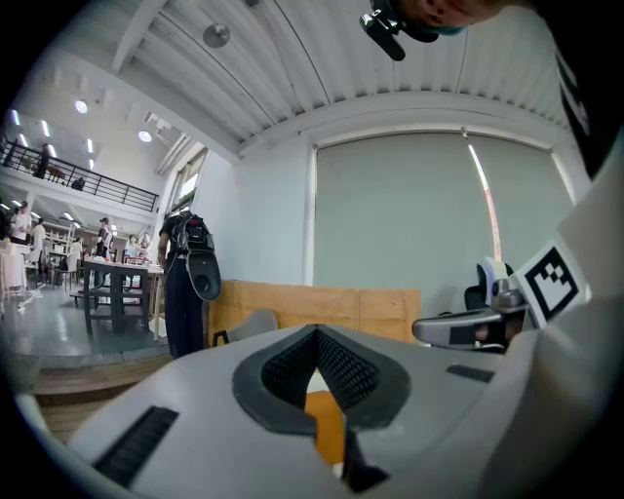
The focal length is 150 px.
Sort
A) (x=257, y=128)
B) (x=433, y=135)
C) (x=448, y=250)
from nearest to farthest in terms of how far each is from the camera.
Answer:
(x=448, y=250)
(x=433, y=135)
(x=257, y=128)

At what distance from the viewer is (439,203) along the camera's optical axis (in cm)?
98.5

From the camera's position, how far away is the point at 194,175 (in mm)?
3472

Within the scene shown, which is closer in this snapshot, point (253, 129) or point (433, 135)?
point (433, 135)

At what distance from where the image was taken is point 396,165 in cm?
116.2

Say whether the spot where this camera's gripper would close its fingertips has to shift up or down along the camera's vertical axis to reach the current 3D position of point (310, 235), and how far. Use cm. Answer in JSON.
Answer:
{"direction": "up", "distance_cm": 18.7}

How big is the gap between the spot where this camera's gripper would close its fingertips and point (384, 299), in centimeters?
93.4

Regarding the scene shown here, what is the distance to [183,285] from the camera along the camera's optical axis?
1.00m

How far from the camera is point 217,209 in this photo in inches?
70.36

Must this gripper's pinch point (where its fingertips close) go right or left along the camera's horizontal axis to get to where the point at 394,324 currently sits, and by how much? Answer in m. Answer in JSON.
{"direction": "right", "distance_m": 0.511}

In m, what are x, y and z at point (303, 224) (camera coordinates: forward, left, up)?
(1.233, 0.089, 0.216)

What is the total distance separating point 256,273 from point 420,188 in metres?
1.67

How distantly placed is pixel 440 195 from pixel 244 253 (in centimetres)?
192.2

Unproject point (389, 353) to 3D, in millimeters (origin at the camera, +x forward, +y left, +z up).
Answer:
(62, -39, -54)

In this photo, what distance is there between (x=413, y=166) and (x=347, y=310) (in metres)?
1.39

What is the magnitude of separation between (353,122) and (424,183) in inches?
36.96

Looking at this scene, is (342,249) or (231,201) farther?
(231,201)

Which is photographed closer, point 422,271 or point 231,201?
point 422,271

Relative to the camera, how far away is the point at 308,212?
131.0 centimetres

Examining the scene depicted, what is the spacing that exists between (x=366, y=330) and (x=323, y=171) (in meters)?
1.51

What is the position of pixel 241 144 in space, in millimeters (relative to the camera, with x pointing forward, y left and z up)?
(1711, 1038, 1506)

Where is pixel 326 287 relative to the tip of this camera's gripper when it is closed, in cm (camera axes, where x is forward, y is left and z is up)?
(92.9, -7.8, -22.1)

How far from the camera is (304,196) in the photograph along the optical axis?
1271mm

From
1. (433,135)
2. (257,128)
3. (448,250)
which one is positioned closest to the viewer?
(448,250)

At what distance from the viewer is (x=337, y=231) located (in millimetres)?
1283

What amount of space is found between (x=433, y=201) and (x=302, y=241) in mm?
1164

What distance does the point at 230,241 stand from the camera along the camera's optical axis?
1559 millimetres
